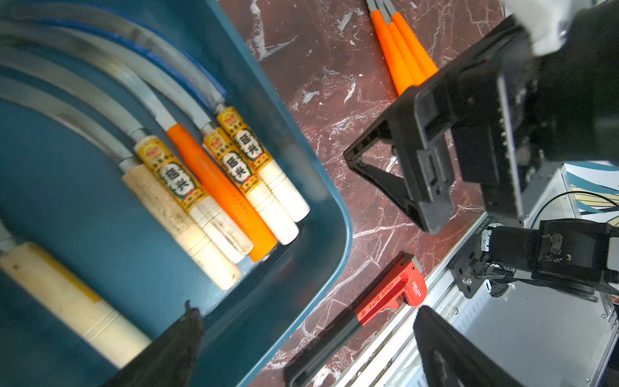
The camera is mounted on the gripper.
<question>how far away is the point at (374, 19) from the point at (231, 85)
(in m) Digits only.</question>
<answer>0.222</answer>
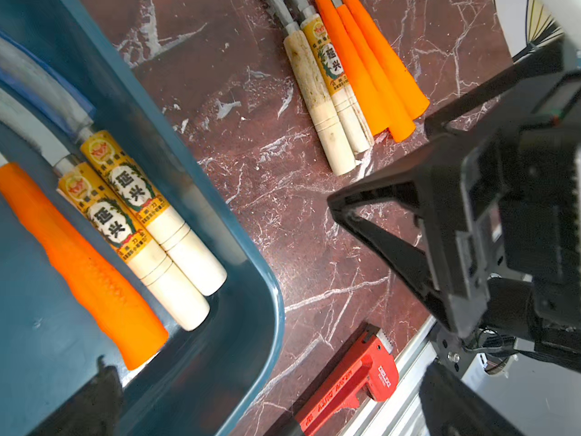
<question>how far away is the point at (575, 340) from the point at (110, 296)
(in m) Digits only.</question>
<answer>0.406</answer>
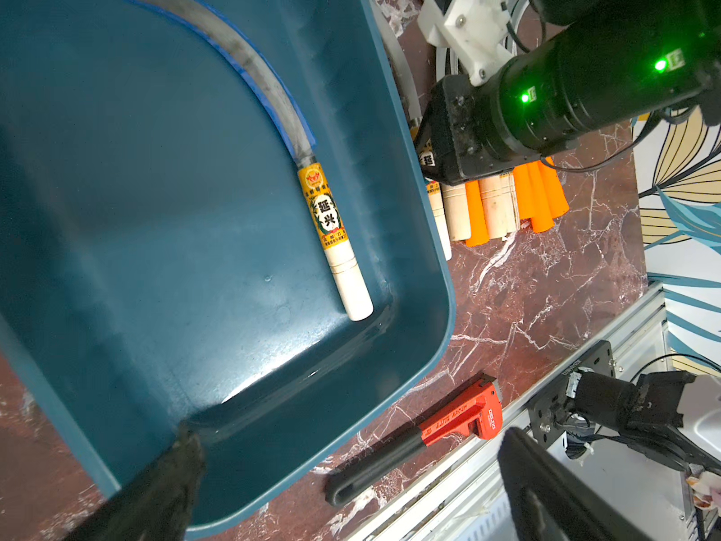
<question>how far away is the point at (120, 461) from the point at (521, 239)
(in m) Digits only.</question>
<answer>0.437</answer>
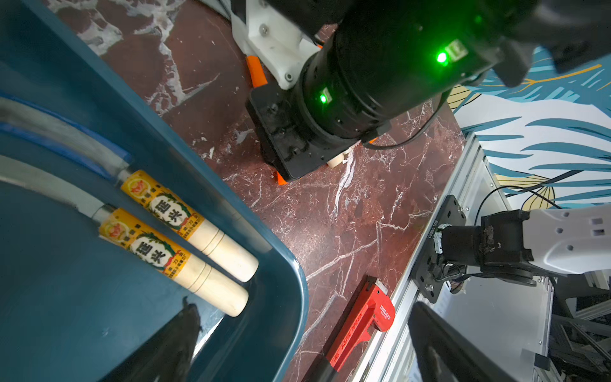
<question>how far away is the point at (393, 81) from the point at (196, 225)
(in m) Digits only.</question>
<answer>0.173</answer>
